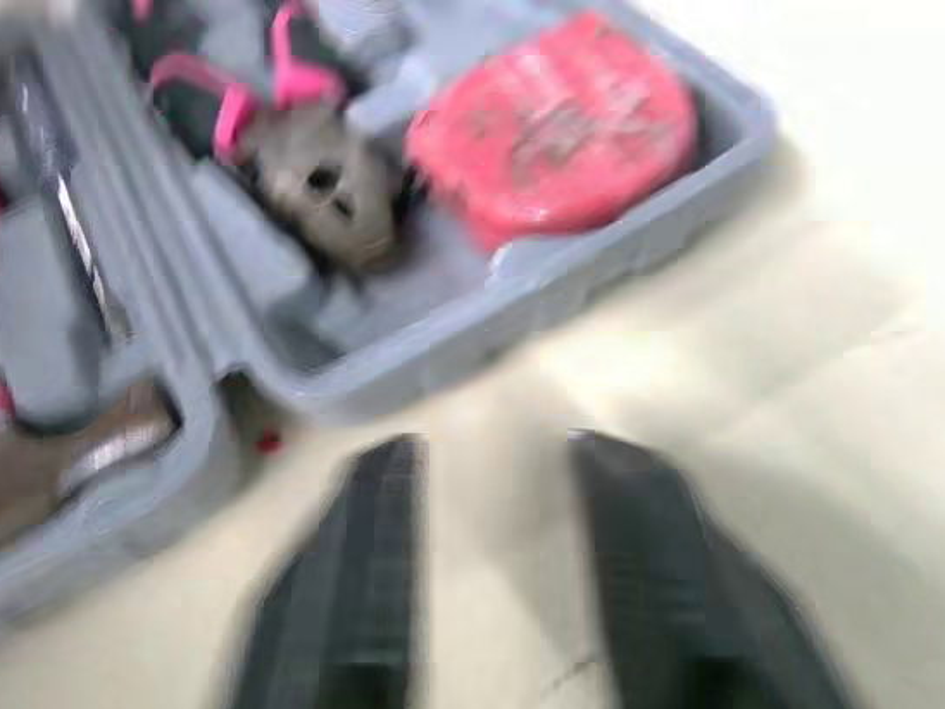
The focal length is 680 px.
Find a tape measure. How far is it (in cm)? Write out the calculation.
Pixel: (550, 128)
Edges: (454, 204), (662, 62)
Apparent size = √((662 - 454)² + (204 - 62)²) = 252 px
True size ≈ 5.7 cm
Depth = focal length × true size / apparent size = 680 × 5.7 / 252 = 15.4 cm
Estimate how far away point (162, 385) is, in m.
0.142
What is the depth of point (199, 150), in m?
0.177
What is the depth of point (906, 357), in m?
0.133
